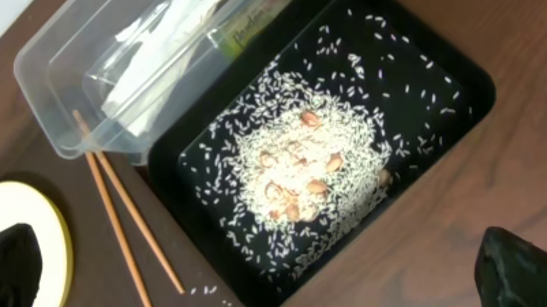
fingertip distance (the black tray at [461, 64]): 33.2 cm
